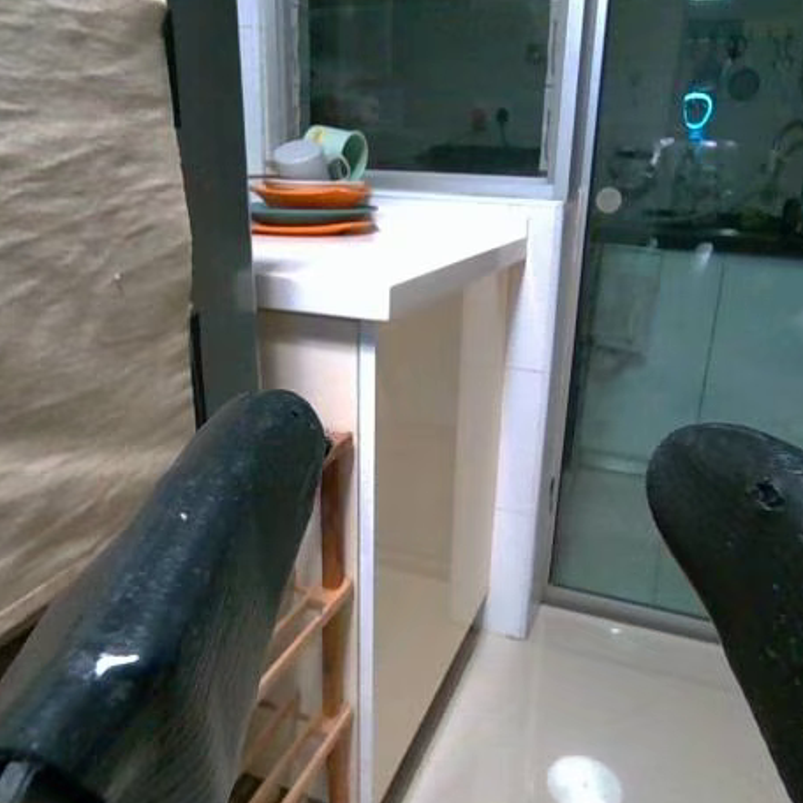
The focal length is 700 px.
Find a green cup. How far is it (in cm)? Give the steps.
Position in the image: (342, 143)
Edges: (321, 125), (365, 166)
Size in pixels = sqrt((365 - 321)**2 + (166 - 125)**2) = 60 px
Physical size ~ 8.2 cm
Distance = focal length * physical size / size in pixels = 700 * 8.2 / 60 = 95.7 cm
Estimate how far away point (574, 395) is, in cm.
124.2
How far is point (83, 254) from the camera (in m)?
0.396
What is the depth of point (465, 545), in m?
1.038
